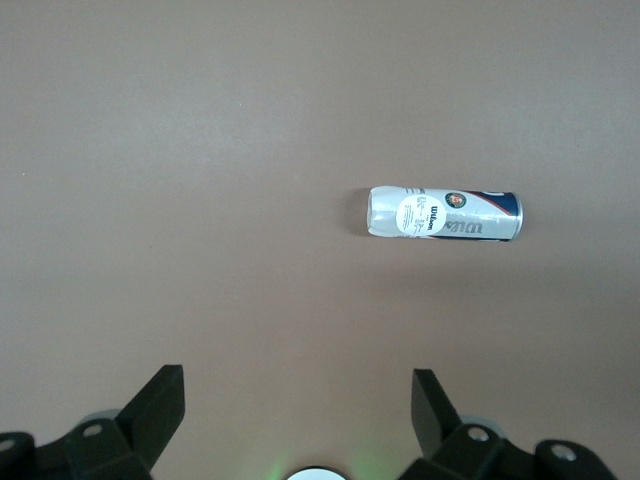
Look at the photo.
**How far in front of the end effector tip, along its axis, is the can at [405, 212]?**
387 mm

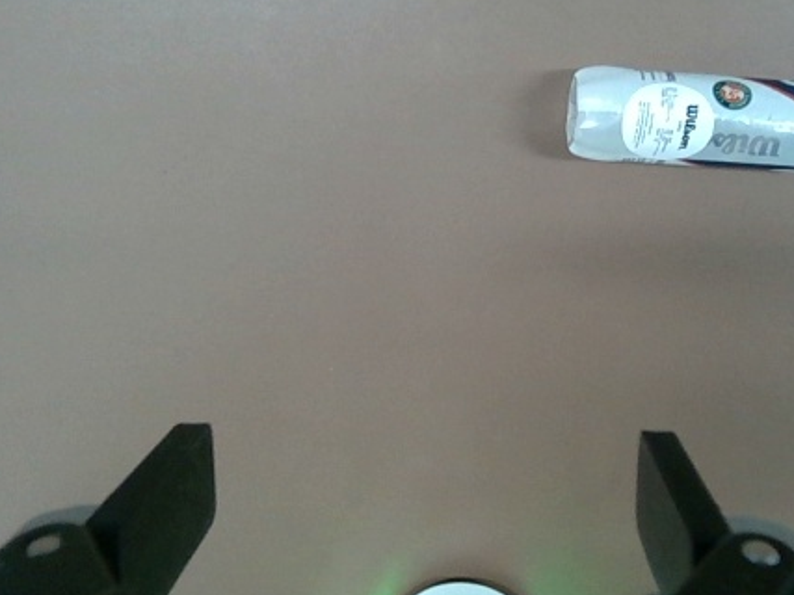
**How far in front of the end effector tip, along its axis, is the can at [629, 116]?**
393 mm

